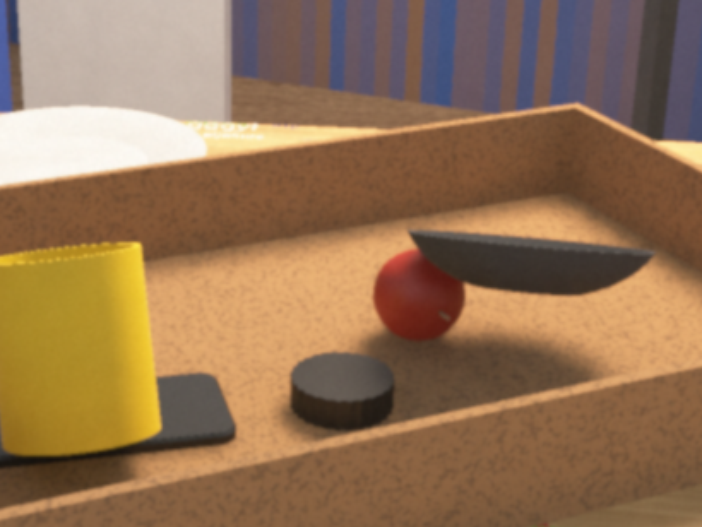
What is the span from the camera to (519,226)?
45.78 inches

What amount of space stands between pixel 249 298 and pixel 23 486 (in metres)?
0.27

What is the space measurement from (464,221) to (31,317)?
18.95 inches

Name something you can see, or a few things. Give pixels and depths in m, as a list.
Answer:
- bowl (529, 262): 0.862 m
- mug (62, 348): 0.763 m
- plate (62, 144): 1.303 m
- cap (341, 390): 0.875 m

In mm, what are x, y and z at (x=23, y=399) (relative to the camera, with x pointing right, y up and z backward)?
(-170, -71, -771)

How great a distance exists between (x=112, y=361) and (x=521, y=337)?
31.9 centimetres

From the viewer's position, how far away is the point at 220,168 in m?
1.08

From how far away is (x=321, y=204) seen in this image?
1131 mm

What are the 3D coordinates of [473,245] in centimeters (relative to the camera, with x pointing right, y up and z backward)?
(7.0, 1.0, -86.7)

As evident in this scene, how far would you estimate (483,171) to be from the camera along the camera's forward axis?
1187mm

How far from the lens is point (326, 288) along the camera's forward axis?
1050 mm

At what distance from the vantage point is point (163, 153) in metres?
1.27

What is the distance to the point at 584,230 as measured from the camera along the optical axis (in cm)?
116.0

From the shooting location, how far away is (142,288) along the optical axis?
0.80 m
